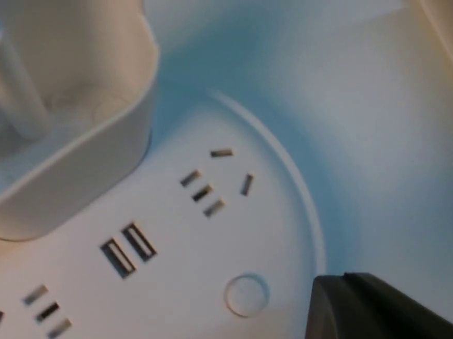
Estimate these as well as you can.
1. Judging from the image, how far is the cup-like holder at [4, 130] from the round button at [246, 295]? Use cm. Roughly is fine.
Estimated: 9cm.
